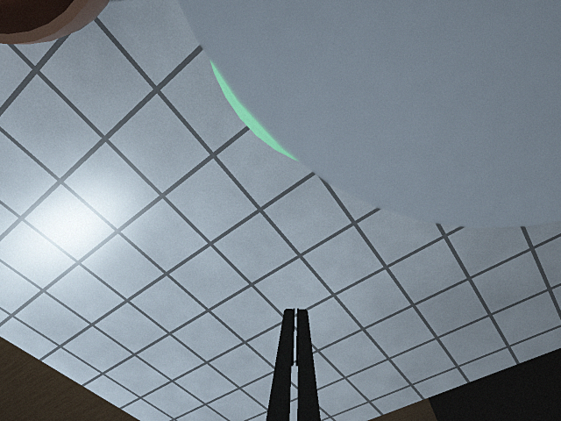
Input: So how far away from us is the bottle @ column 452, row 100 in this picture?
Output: 0.4 inches
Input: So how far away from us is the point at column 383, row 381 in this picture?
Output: 9.1 inches
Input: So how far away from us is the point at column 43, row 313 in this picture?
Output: 8.4 inches
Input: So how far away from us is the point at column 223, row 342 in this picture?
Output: 8.6 inches
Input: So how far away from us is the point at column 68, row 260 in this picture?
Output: 7.5 inches
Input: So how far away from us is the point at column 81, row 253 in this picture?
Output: 7.4 inches
